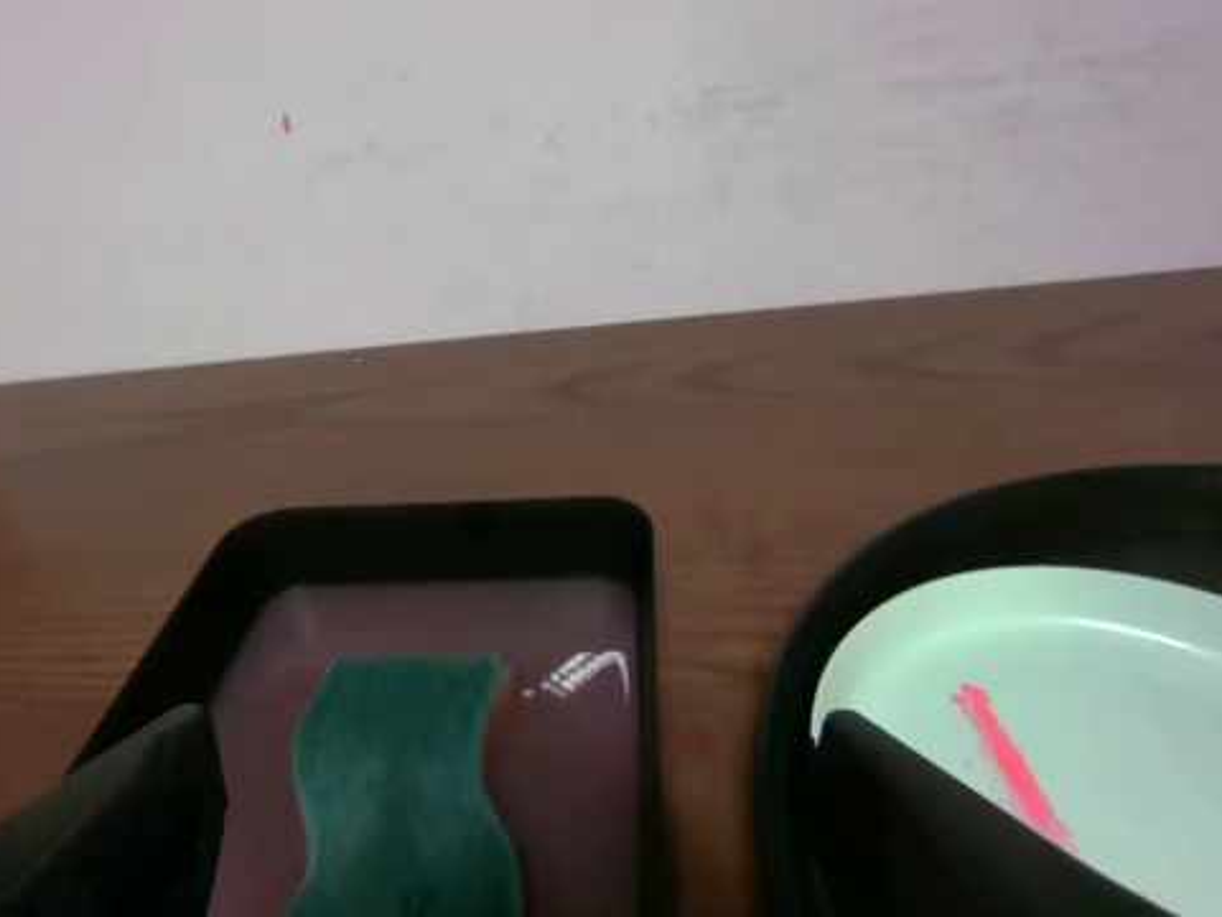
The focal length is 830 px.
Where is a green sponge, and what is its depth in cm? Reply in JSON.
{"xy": [403, 829], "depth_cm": 24.5}
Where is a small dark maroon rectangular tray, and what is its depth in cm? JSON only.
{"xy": [518, 582], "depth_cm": 37.3}
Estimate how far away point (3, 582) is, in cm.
43.5
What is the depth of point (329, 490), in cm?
46.9
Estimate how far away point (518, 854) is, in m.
0.239
